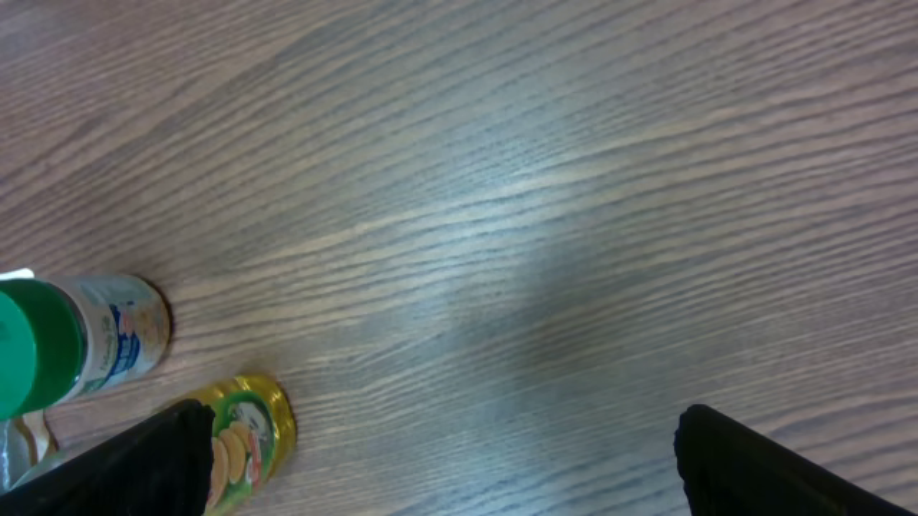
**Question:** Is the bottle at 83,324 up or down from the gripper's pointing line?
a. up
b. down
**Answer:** b. down

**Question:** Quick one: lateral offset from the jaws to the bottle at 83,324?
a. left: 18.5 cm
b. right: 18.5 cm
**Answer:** a. left: 18.5 cm

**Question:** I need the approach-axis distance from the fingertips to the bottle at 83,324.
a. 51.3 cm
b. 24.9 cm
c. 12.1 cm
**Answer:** c. 12.1 cm

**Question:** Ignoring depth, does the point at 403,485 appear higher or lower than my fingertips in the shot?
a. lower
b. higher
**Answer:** a. lower

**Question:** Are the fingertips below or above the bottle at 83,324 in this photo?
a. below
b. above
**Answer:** a. below

